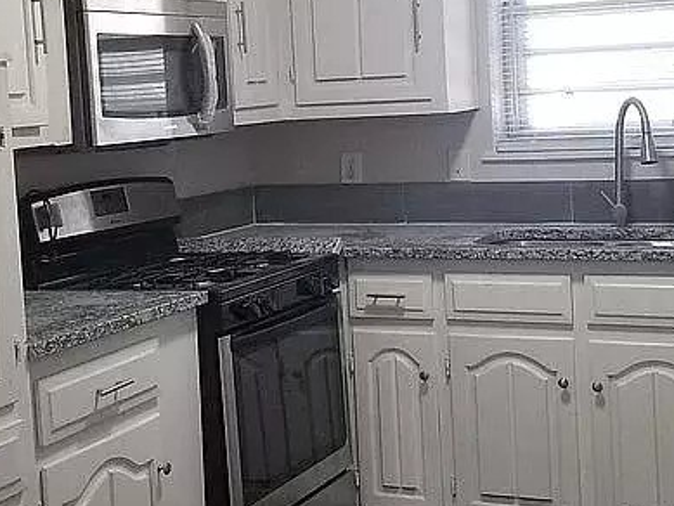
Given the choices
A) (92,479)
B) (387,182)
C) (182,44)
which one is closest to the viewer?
(92,479)

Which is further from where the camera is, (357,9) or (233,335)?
(357,9)

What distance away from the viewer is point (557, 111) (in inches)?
186

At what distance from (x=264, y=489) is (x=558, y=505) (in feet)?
3.11

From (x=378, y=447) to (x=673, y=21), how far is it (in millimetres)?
1630

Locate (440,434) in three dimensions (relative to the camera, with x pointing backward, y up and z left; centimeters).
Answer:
(-434, -55, -31)

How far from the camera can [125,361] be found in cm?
330

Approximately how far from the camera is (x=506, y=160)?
4756 millimetres

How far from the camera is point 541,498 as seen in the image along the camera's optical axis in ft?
13.9

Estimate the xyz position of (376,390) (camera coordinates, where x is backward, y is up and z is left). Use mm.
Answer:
(-4386, -421, -121)

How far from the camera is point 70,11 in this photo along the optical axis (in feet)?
11.7

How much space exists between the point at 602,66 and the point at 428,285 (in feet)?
3.22

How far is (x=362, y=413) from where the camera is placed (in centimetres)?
441

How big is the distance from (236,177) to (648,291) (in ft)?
5.33

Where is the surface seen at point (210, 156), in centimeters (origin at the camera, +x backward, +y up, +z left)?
(-484, 33, 43)

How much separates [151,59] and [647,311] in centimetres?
155

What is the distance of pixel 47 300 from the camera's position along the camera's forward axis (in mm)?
3511

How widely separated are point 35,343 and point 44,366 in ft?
0.27

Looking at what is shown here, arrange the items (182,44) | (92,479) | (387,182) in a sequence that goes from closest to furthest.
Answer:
(92,479) → (182,44) → (387,182)

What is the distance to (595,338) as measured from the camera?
4.09 metres

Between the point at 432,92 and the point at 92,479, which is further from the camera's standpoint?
the point at 432,92

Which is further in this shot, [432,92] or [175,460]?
[432,92]

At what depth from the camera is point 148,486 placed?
11.1 feet
